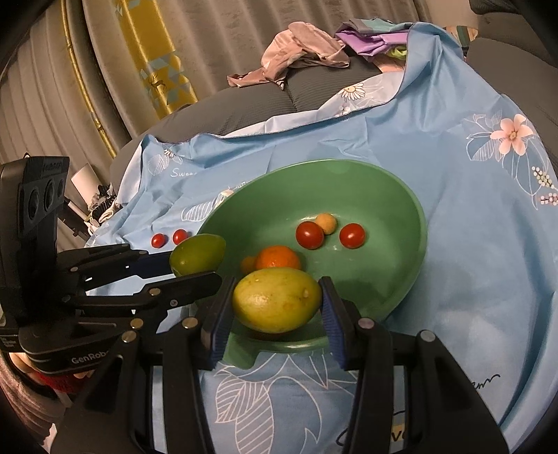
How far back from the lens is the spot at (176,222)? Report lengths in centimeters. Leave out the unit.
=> 36.3
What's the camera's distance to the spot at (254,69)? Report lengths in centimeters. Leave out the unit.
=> 79.2
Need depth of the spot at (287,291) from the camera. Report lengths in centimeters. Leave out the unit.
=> 9.5
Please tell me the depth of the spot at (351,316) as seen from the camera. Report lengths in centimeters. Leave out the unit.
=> 8.2
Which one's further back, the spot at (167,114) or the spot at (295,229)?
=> spot at (167,114)
